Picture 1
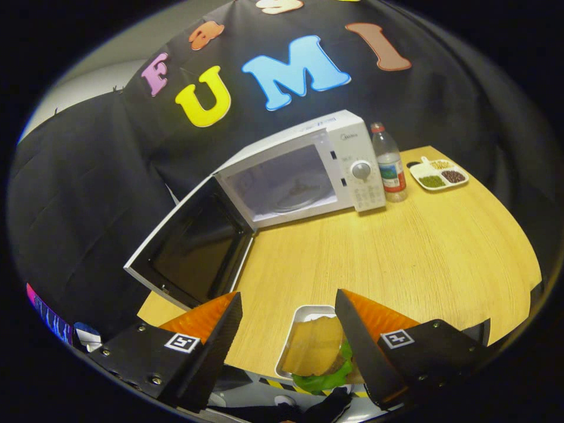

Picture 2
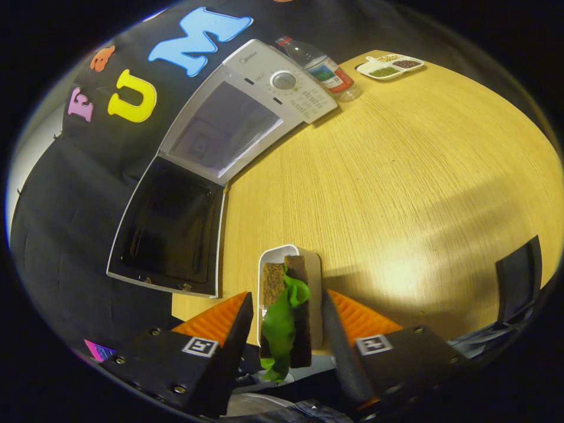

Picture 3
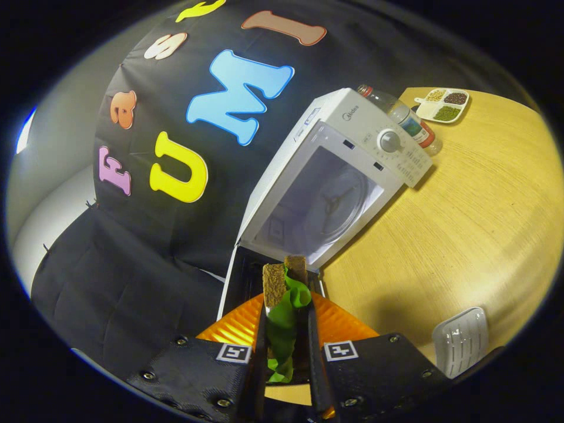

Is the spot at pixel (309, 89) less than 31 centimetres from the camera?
nope
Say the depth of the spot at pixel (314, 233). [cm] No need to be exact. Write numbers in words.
forty-eight centimetres
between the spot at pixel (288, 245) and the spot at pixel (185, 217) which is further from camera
the spot at pixel (185, 217)
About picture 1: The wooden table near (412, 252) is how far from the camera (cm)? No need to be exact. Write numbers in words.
twenty-eight centimetres
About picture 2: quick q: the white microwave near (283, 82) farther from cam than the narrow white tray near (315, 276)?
yep
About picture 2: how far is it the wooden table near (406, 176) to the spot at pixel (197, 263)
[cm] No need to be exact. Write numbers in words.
forty centimetres
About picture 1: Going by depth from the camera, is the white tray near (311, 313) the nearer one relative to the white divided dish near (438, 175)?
yep
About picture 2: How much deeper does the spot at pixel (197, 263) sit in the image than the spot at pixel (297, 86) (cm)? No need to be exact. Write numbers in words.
nine centimetres
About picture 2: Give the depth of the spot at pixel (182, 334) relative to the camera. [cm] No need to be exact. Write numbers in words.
seven centimetres
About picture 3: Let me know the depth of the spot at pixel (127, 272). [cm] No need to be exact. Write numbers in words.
seventy-five centimetres
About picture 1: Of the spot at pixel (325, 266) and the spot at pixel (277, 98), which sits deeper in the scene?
the spot at pixel (277, 98)
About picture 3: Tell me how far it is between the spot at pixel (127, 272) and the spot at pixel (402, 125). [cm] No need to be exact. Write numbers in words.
one hundred thirty centimetres
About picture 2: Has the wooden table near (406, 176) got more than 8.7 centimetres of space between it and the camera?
yep
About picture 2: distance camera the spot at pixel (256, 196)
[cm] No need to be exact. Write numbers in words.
forty-one centimetres
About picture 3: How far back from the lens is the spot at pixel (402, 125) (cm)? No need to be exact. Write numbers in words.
twenty-six centimetres
